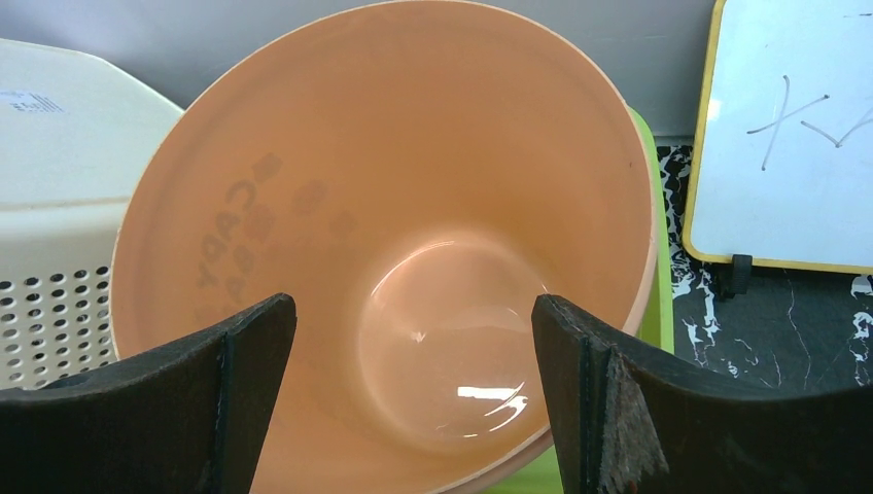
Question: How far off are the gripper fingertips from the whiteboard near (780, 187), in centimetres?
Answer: 34.0

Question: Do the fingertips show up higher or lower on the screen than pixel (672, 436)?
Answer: Higher

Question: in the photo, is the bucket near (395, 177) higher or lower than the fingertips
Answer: Higher

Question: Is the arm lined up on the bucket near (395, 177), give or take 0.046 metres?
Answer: No

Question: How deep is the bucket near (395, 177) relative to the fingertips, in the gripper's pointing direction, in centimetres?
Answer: 18.7

